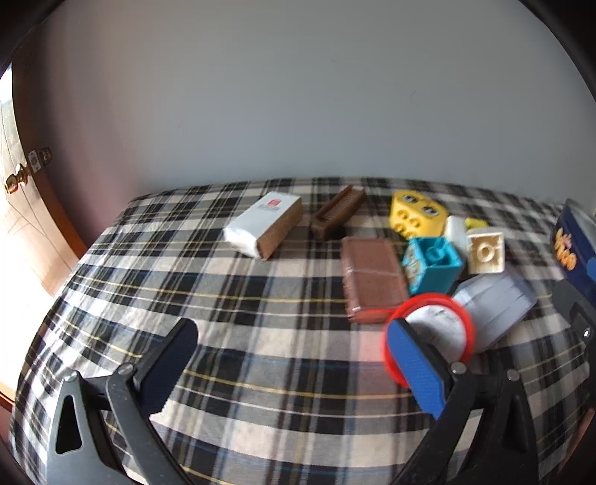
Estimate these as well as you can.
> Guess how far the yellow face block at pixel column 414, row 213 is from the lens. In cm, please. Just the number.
18.7
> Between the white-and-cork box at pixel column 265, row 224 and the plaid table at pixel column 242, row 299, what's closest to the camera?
plaid table
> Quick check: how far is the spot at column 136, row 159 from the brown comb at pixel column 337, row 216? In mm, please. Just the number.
399
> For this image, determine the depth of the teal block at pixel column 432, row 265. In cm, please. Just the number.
13.4
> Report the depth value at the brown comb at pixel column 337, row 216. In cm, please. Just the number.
22.2
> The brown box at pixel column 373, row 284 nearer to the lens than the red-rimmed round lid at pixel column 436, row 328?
No
